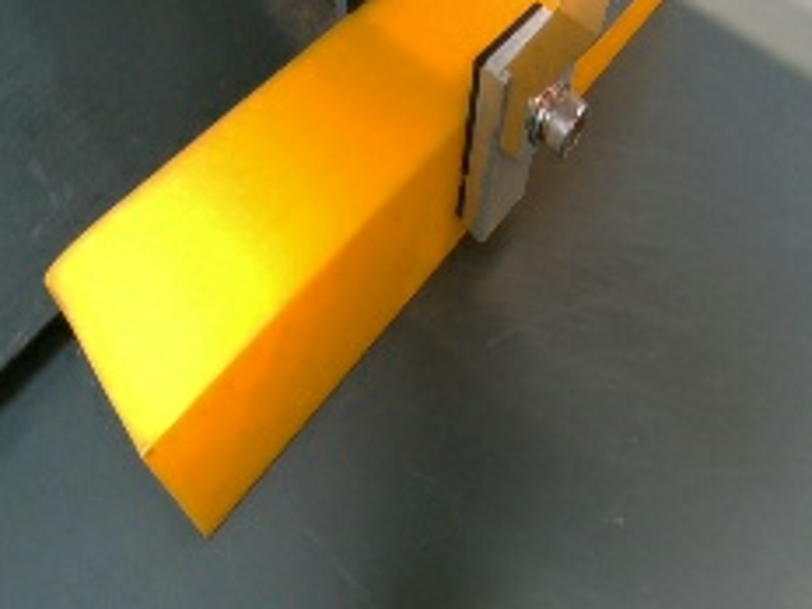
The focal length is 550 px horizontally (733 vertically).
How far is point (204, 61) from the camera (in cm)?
15.3
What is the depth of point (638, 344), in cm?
13.2
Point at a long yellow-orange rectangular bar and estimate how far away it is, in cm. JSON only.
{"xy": [218, 306], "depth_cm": 9.5}
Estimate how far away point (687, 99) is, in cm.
17.1
